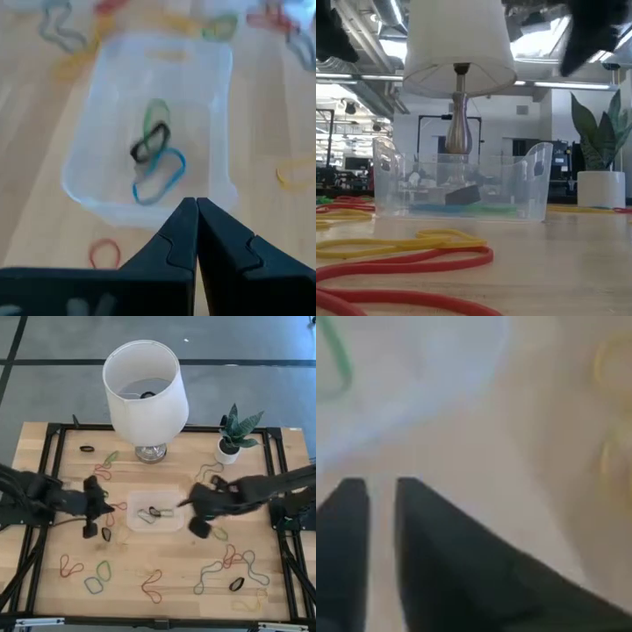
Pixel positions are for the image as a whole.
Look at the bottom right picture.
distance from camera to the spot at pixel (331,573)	7.0 cm
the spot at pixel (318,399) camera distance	27.0 cm
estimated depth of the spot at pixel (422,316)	28.7 cm
